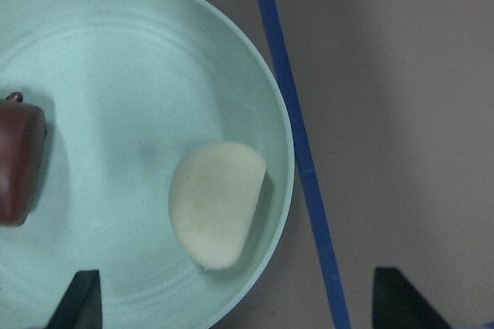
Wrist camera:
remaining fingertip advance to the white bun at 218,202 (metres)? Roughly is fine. 0.06
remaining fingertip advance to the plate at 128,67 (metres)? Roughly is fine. 0.10
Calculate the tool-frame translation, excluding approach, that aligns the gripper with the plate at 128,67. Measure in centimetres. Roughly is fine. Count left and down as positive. (5, -8)
